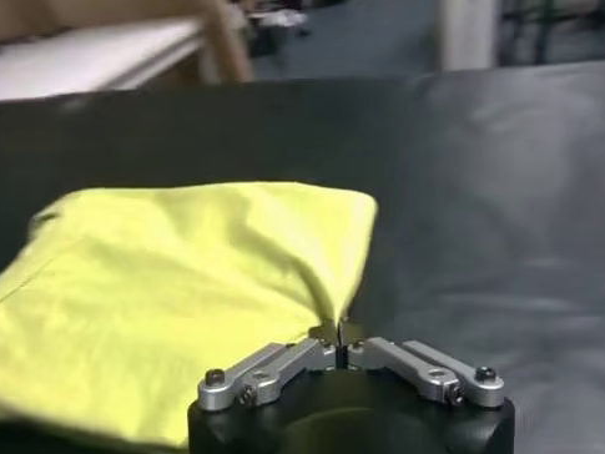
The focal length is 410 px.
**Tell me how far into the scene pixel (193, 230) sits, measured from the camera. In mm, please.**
281

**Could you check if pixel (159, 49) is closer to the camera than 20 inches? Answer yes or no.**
no

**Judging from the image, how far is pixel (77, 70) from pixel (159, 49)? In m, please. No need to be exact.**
0.23

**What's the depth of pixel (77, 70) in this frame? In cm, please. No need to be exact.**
86

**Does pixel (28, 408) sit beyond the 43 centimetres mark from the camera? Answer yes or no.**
no

